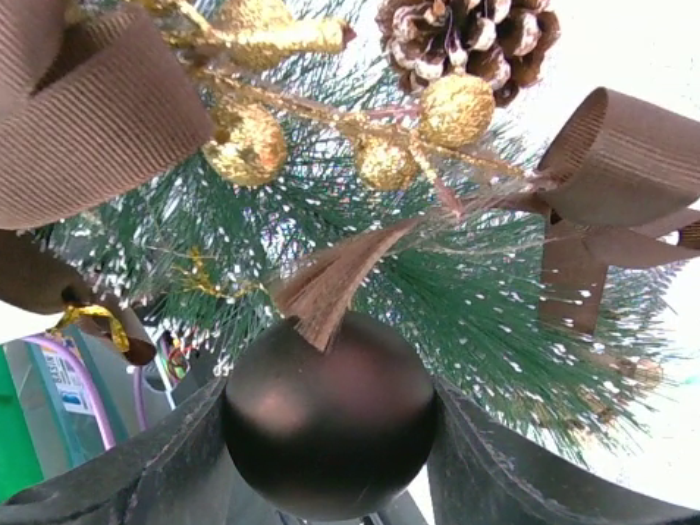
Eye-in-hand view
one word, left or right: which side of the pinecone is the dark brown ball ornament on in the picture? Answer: left
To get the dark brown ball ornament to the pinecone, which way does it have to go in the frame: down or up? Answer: up
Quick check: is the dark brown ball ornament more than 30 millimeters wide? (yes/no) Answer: Yes.
